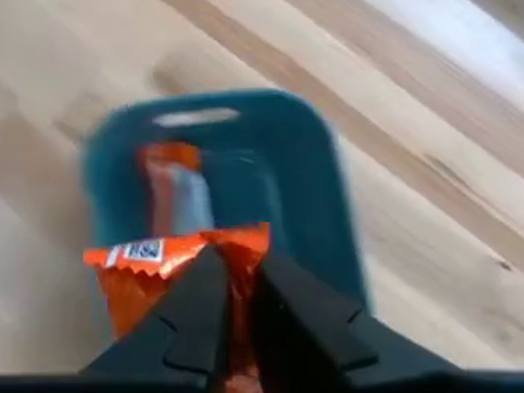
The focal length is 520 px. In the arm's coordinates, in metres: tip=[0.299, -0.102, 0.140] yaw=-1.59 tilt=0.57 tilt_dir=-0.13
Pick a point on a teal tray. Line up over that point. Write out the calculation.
Teal tray: at (218, 194)
Going straight down, the gripper lands at: (196, 279)
Error right in the picture ≈ 0.009 m
Error up in the picture ≈ 0.041 m
Picture right, in the arm's axes = (cos(yaw), sin(yaw)) = (cos(-1.59), sin(-1.59)) = (-0.019, -1.000)
Picture up, in the arm's axes = (-sin(yaw), cos(yaw)) = (1.000, -0.019)
Move = error right × picture right + error up × picture up = 0.009 × (-0.019, -1.000) + 0.041 × (1.000, -0.019) = (0.041, -0.010) m
New position = tip + move = (0.299, -0.102) + (0.041, -0.010) = (0.340, -0.112) m
Length of the move = √(0.041² + (-0.010)²) = 0.042 m
Lined up before moving (within 0.02 m)? 0.042 ≥ 0.02, so no
